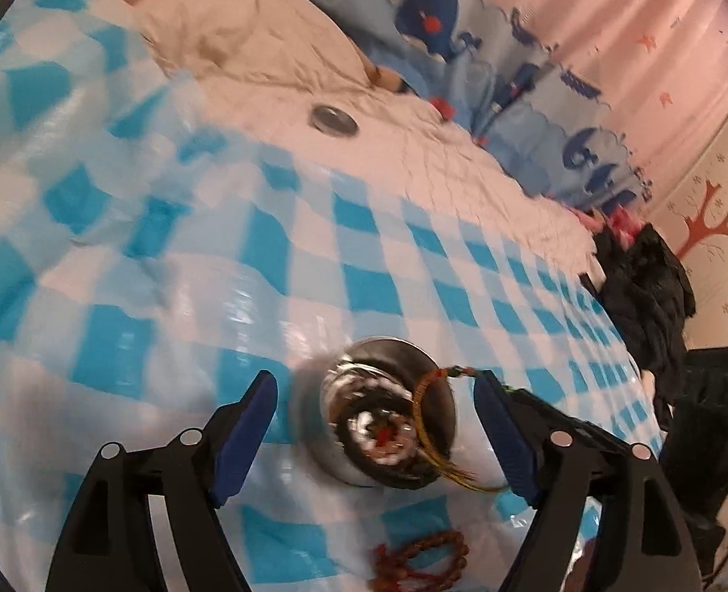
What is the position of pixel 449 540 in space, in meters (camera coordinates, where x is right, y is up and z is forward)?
(0.062, -0.183, 0.171)

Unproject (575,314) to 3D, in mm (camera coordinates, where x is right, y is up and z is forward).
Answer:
(469, -42, 575)

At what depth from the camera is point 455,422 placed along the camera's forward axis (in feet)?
0.631

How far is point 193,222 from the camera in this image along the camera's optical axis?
187 mm

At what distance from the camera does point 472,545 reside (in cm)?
17.4

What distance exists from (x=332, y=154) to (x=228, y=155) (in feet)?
0.750

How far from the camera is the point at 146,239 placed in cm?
18.4

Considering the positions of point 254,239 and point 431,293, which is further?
point 431,293

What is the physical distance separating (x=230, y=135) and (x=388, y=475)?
12.06 inches

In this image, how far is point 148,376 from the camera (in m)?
0.140

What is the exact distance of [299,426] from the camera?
0.184 m

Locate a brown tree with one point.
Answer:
(705, 225)

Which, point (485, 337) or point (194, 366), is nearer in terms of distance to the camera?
point (194, 366)

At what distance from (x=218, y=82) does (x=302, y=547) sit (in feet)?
2.051

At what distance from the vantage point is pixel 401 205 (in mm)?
429

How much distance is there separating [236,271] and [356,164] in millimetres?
336

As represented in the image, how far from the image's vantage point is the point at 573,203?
3.468 ft

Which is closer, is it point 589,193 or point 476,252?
point 476,252
